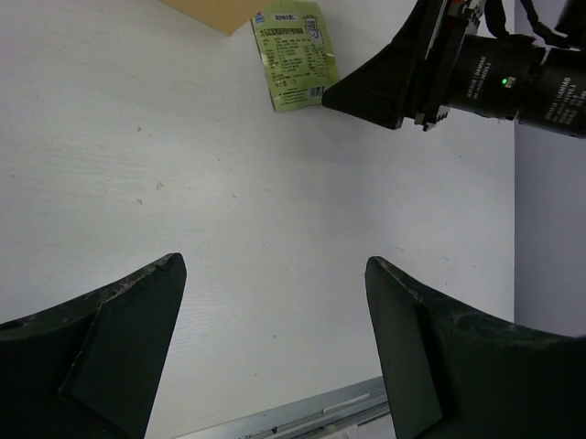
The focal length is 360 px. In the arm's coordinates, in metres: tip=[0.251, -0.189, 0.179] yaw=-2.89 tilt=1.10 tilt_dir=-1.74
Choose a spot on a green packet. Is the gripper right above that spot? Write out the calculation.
Green packet: pixel (294, 41)
Spot straight below the gripper: (150, 255)
Error right in the image ~ 0.127 m
Error up in the image ~ 0.210 m
Image right, in the arm's axes = (cos(yaw), sin(yaw)) = (cos(-2.89), sin(-2.89)) = (-0.969, -0.249)
Image up, in the arm's axes = (-sin(yaw), cos(yaw)) = (0.249, -0.969)
Move = error right * image right + error up * image up = 0.127 * (-0.969, -0.249) + 0.210 * (0.249, -0.969) = (-0.071, -0.235) m
New position = tip + move = (0.251, -0.189) + (-0.071, -0.235) = (0.180, -0.424) m
Length of the move = sqrt((-0.071)**2 + (-0.235)**2) = 0.245 m
Lined up (within 0.02 m)? 0.245 >= 0.02, so no
